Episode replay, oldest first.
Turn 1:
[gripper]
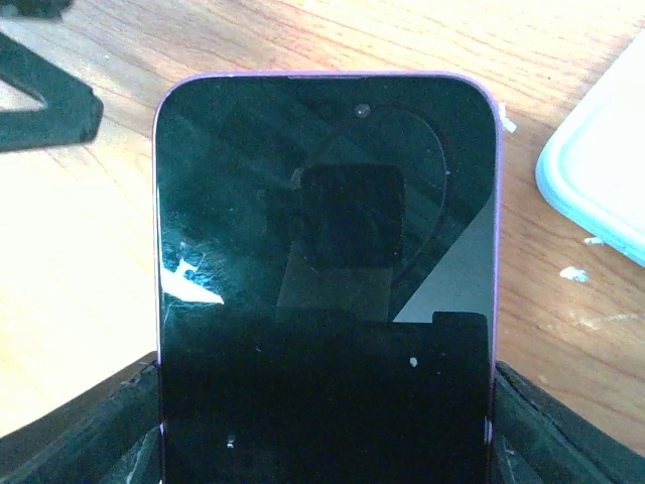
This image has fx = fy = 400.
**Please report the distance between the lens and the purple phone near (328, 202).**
77 millimeters

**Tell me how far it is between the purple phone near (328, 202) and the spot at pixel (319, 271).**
14 millimeters

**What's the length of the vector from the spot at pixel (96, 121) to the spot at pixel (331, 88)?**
87 millimeters

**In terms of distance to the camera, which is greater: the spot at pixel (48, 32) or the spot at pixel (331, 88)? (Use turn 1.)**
the spot at pixel (48, 32)

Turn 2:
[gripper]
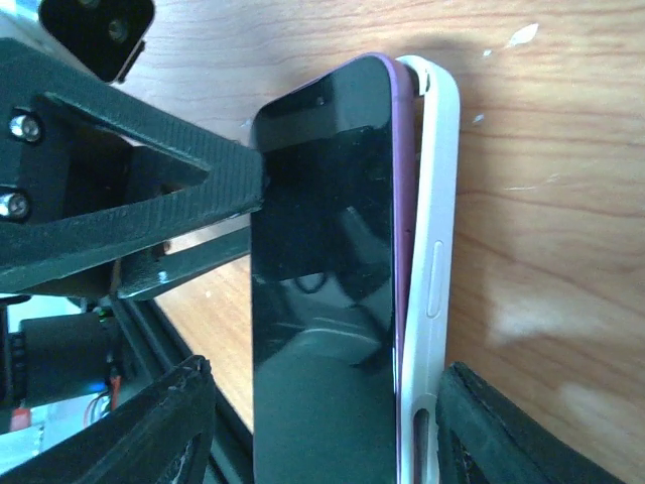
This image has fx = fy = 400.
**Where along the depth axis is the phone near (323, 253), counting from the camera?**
112 millimeters

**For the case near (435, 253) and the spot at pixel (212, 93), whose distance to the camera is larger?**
the spot at pixel (212, 93)

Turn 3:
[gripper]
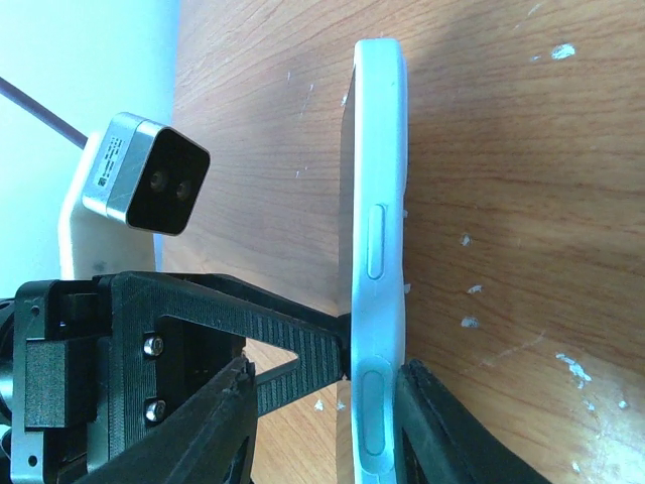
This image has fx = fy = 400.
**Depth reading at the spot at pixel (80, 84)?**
532 millimeters

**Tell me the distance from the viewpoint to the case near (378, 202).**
92 millimeters

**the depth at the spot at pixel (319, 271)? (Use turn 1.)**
78 millimeters

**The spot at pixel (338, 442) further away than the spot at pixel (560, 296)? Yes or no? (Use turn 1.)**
no

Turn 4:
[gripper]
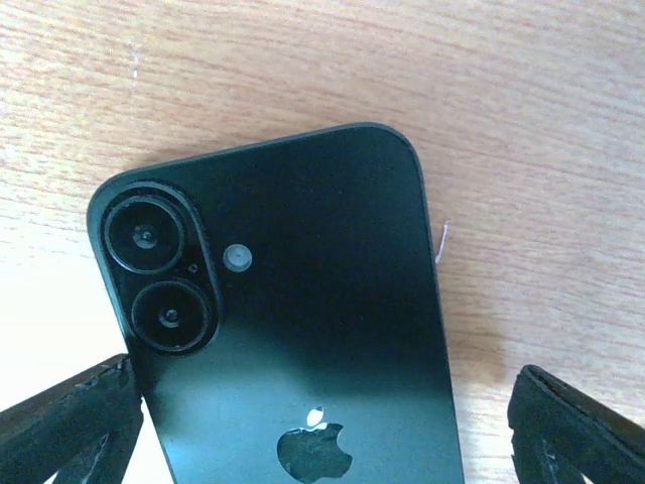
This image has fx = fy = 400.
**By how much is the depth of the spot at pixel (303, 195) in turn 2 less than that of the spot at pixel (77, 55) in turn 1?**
64 millimeters

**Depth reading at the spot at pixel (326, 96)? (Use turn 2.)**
112 millimeters

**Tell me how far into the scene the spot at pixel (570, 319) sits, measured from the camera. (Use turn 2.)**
87 millimeters

